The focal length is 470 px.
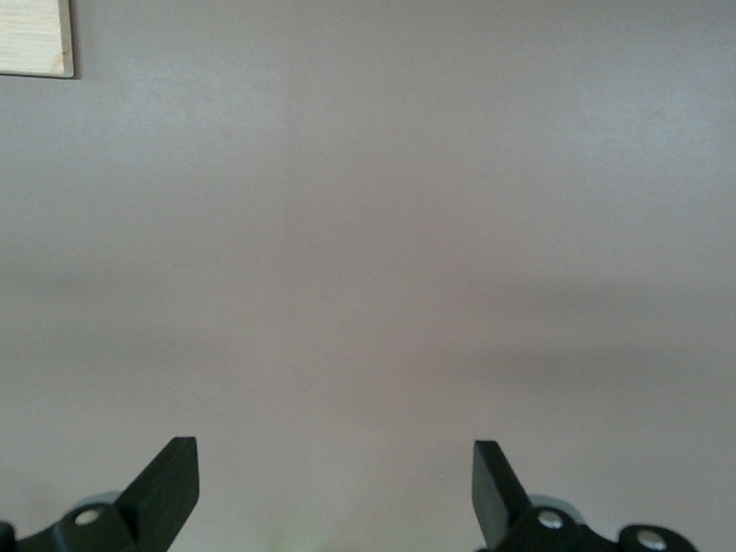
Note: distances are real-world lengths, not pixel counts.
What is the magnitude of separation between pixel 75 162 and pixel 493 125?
0.47 metres

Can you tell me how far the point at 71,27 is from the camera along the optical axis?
50.5 centimetres

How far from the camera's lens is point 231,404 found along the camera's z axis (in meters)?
0.59

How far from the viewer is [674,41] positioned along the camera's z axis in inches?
18.83

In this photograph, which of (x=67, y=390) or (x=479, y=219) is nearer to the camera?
(x=479, y=219)

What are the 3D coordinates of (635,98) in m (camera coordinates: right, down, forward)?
(0.284, -0.189, 0.492)

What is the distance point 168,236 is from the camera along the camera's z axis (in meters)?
0.55

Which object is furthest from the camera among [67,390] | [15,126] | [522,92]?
[67,390]

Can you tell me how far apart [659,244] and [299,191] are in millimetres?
411

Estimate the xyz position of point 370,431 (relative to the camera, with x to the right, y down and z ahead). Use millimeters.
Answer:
(3, 197, 587)

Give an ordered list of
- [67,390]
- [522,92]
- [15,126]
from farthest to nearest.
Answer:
[67,390], [15,126], [522,92]

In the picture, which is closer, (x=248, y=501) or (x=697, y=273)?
(x=697, y=273)

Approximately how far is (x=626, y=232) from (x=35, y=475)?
81.0 cm

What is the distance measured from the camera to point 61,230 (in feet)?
1.81

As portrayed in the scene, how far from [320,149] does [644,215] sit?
368 millimetres

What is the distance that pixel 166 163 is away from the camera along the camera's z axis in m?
0.53

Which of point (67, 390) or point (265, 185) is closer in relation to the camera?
point (265, 185)

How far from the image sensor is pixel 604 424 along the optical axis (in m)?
0.57

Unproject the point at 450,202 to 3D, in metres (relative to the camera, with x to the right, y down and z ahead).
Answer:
(0.092, -0.082, 0.524)

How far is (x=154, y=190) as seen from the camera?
0.54 meters

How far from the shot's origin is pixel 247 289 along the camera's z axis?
55.6cm

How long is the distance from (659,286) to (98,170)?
2.160ft

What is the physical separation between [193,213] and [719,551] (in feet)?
2.58
